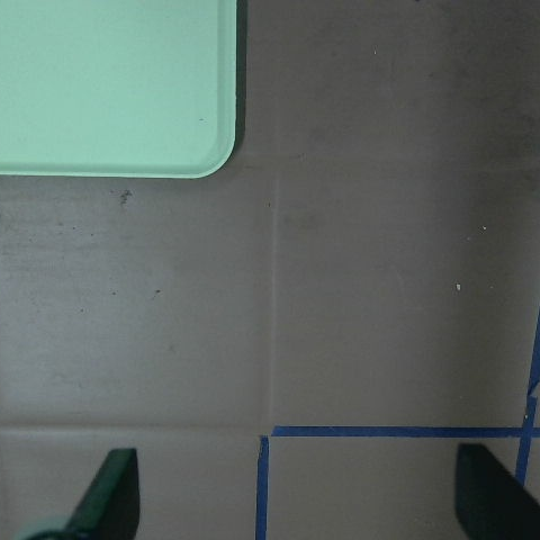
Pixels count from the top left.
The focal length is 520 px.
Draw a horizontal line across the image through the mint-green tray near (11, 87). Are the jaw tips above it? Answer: No.
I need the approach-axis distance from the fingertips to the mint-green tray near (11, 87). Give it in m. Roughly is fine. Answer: Approximately 0.25 metres.
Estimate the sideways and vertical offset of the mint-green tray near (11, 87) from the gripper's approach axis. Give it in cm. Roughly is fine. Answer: Left 20 centimetres; up 17 centimetres.
